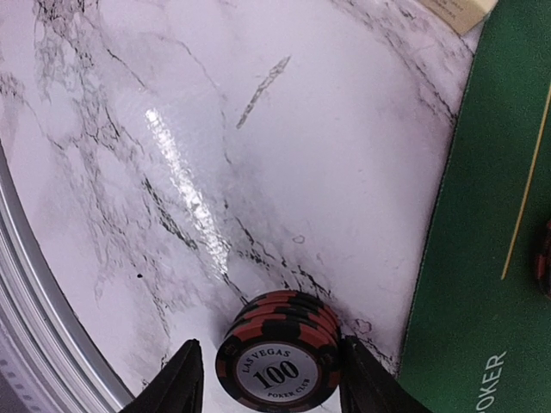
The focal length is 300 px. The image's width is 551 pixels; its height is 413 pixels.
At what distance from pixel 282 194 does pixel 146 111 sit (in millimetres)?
56

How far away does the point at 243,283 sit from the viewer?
0.10 meters

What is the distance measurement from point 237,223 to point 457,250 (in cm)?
7.7

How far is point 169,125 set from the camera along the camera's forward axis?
9.5cm

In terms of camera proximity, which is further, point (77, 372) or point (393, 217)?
point (77, 372)

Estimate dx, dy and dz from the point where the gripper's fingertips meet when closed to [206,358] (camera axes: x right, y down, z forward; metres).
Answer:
(-0.026, 0.010, 0.013)

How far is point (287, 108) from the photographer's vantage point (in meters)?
0.09

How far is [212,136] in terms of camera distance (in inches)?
3.68

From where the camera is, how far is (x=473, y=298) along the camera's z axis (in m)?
0.09

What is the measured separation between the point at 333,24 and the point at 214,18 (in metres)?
0.04

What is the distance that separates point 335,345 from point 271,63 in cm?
9.0

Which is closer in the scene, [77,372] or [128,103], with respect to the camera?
[128,103]

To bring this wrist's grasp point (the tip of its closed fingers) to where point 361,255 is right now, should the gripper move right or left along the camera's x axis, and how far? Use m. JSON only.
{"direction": "right", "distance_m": 0.029}

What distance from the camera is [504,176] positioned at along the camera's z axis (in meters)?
0.08

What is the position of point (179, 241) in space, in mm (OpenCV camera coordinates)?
(-31, 13, 100)

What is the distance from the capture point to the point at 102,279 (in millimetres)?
107

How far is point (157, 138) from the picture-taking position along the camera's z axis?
96 mm

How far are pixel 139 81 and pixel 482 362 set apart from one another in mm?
178

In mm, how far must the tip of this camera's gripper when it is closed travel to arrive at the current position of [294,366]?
15

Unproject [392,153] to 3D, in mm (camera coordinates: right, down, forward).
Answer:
(39, -16, 88)

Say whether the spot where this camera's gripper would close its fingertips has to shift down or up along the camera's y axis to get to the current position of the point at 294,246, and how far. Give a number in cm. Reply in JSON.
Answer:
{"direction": "up", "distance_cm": 3.8}

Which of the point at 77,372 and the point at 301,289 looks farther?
the point at 77,372

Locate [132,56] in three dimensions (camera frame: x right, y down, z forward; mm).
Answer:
(-50, -55, 92)

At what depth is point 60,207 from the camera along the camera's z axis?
105 mm

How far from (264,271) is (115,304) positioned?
66 millimetres
